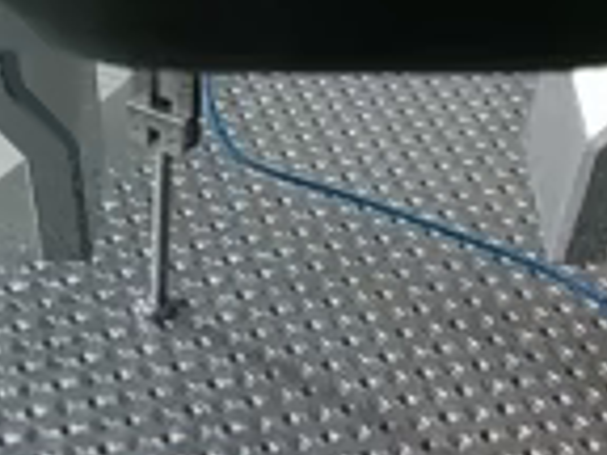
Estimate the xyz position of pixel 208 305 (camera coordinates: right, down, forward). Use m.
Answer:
(-0.047, 0.039, 0.640)

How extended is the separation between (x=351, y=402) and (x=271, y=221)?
5.29 inches

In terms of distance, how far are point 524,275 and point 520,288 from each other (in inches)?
0.42

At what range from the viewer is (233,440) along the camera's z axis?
1.883 feet

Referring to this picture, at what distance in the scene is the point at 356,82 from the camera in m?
0.811

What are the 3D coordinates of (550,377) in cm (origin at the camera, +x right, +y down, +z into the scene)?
(11.7, 7.1, 62.3)

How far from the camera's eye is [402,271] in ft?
2.204

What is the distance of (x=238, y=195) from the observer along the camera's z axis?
0.711 metres

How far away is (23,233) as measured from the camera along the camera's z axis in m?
0.668

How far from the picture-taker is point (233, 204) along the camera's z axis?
70.4cm

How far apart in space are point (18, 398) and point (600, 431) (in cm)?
26.5

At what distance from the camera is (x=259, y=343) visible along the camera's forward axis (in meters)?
0.622

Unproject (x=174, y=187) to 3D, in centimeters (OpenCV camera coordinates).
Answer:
(-7.2, -2.2, 71.4)

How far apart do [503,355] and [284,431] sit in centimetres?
12.0

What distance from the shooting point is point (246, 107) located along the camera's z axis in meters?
0.778

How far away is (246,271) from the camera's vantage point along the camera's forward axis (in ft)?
2.170
